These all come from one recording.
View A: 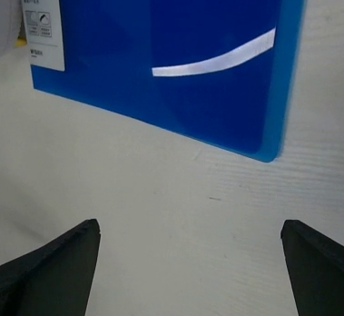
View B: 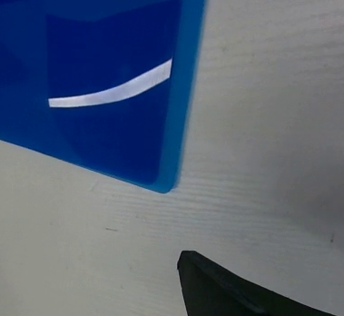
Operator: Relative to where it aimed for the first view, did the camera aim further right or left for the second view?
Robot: right
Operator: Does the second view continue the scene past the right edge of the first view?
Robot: yes
